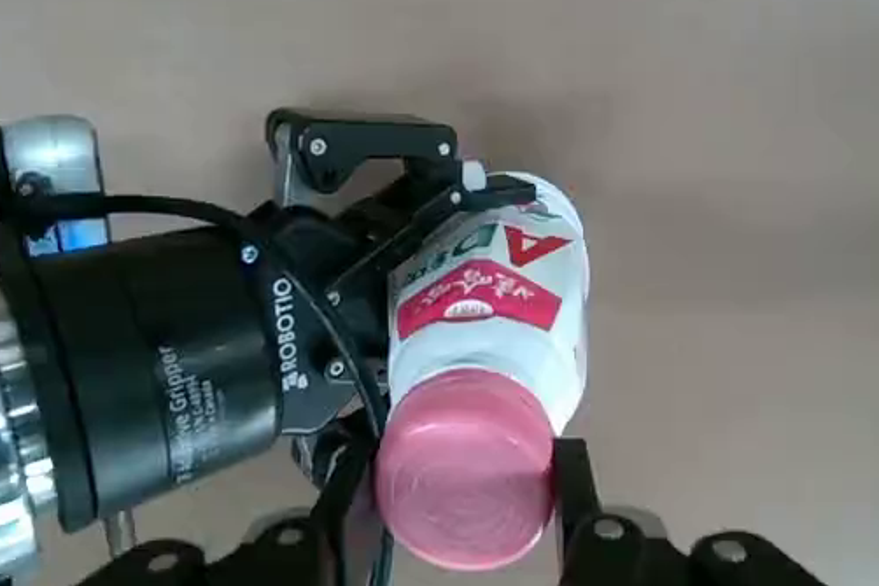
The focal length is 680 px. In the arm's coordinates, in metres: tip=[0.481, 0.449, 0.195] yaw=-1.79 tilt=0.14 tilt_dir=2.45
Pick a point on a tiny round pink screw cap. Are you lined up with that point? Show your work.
Tiny round pink screw cap: pixel (461, 466)
Where the gripper would land: (471, 465)
Error right in the image: about -0.001 m
Error up in the image: about 0.007 m
Image right, in the arm's axes = (cos(yaw), sin(yaw)) = (cos(-1.79), sin(-1.79)) = (-0.217, -0.976)
Image up, in the arm's axes = (-sin(yaw), cos(yaw)) = (0.976, -0.217)
Move = error right * image right + error up * image up = -0.001 * (-0.217, -0.976) + 0.007 * (0.976, -0.217) = (0.007, -0.001) m
New position = tip + move = (0.481, 0.449) + (0.007, -0.001) = (0.488, 0.448) m
Length of the move = sqrt(0.007^2 + (-0.001)^2) = 0.007 m
Lined up (within 0.02 m)? 0.007 < 0.02, so yes
